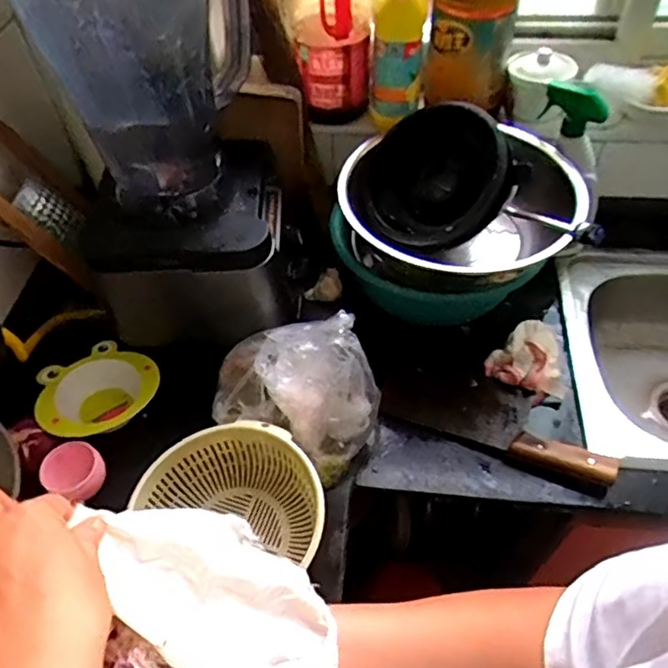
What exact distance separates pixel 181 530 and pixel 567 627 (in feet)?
0.814

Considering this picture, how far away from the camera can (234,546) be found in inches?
15.80

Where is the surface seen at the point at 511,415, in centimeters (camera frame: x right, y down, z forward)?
(22.9, 10.6, 75.3)

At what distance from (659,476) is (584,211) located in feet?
1.237

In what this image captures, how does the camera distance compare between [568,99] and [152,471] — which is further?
[568,99]

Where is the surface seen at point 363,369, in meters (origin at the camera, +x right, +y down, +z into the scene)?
(0.034, 0.041, 0.680)

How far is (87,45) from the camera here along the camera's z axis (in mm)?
512

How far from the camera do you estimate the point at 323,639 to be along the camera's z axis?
14.34 inches

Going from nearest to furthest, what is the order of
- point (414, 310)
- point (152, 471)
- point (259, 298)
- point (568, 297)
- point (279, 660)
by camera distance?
point (279, 660) → point (152, 471) → point (259, 298) → point (414, 310) → point (568, 297)

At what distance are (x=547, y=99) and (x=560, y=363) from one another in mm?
344

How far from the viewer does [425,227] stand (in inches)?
31.44

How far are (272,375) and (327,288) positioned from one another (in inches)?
8.87

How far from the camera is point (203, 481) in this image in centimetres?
71.1

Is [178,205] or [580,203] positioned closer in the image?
[178,205]

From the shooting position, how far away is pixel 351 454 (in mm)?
701

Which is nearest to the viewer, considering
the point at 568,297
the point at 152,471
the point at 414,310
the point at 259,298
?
the point at 152,471

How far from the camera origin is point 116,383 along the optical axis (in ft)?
2.573

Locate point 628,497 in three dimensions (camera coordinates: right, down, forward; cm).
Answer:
(34.1, 18.9, 67.3)

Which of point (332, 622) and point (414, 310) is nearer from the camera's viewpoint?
point (332, 622)

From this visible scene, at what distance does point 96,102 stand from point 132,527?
402 mm

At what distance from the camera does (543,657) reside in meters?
0.361

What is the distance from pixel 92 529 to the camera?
1.142ft

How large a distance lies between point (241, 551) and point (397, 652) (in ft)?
0.394
